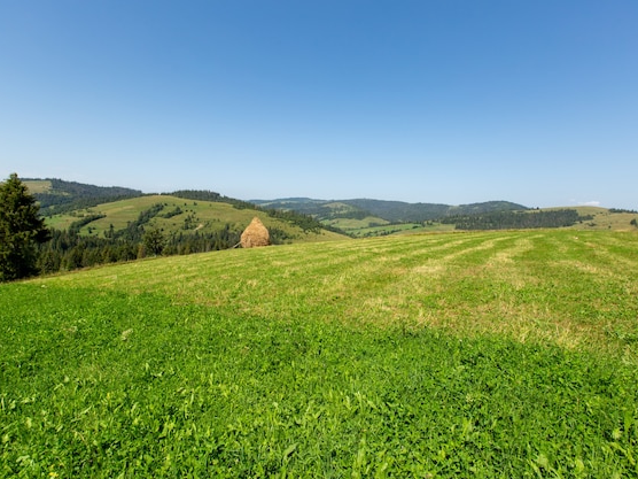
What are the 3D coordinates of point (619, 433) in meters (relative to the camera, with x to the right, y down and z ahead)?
(4.55, 2.95, 4.83)

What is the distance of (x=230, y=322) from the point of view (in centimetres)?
1094

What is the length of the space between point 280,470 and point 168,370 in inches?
169

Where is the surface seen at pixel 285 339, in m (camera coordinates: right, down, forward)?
(-1.03, 3.02, 9.25)

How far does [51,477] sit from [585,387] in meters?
9.10

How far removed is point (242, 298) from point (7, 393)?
859 cm

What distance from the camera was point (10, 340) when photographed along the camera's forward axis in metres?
9.36

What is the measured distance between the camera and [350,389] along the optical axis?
636cm

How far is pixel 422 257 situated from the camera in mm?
23942

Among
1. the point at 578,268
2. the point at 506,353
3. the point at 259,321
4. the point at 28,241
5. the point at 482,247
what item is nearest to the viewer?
the point at 506,353

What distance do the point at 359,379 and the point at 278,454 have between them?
2486 millimetres

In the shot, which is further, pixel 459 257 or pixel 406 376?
pixel 459 257

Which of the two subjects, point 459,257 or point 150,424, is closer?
point 150,424

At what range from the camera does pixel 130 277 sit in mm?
22355

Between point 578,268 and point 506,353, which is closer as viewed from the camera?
point 506,353

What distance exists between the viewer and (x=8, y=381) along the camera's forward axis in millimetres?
7036

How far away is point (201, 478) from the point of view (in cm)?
431

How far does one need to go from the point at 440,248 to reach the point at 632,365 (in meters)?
22.7

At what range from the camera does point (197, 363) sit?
7734 millimetres

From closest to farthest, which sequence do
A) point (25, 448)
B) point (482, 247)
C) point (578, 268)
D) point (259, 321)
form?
point (25, 448) < point (259, 321) < point (578, 268) < point (482, 247)

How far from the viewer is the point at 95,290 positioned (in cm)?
1766

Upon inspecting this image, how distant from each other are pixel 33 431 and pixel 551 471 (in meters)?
8.13

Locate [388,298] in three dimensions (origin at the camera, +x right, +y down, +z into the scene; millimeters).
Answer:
(2983, 2557, 13461)
